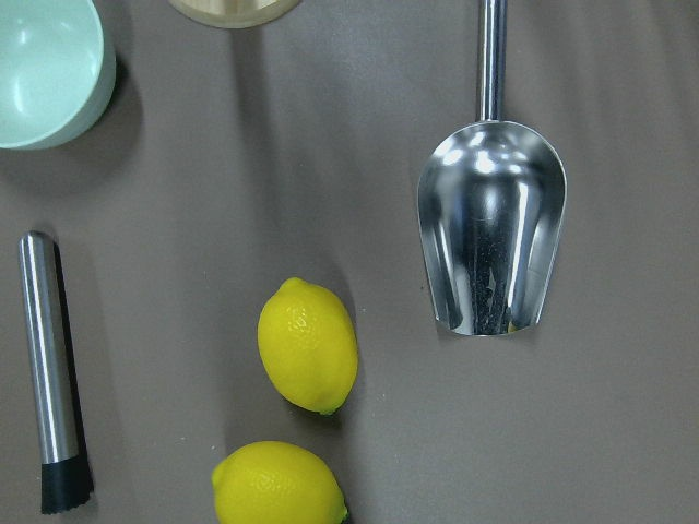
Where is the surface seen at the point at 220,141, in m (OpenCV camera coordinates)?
(-0.101, -0.092, 0.392)

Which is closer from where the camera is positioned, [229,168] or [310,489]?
[310,489]

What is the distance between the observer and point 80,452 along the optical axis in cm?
38.6

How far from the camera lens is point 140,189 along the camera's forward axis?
1.298ft

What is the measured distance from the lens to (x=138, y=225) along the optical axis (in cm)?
39.4

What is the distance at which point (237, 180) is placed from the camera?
0.389 meters

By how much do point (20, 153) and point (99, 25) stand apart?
13.5cm

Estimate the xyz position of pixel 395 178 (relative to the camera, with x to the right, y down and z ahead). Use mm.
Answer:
(34, -61, 378)

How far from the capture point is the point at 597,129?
365mm

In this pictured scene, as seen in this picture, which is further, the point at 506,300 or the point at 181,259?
the point at 181,259

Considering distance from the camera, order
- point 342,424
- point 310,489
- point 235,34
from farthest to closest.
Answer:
point 235,34 → point 342,424 → point 310,489

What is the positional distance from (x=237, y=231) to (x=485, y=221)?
0.601 feet

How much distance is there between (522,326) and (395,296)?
0.091m

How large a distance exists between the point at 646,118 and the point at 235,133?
0.303 m

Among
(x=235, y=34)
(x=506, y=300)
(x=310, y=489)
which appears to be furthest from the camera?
(x=235, y=34)

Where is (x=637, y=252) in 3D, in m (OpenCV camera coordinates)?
(0.203, -0.005, 0.358)

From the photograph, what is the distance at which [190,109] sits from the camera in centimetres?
39.6

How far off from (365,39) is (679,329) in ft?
1.018

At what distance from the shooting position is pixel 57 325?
0.382m

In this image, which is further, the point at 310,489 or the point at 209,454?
the point at 209,454

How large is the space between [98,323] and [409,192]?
260 millimetres

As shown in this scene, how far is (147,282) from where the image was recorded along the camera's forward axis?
391 millimetres

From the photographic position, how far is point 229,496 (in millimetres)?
318
